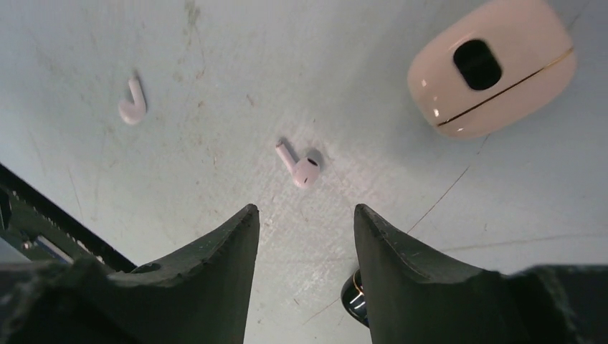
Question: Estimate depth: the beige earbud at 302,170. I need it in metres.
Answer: 0.177 m

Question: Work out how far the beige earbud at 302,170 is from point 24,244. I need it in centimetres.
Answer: 41.9 cm

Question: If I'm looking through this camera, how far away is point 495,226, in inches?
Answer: 6.3 in

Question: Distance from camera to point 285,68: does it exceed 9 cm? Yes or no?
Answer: yes

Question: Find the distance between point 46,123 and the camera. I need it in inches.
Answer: 10.5 in

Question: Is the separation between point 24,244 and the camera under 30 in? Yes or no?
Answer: yes

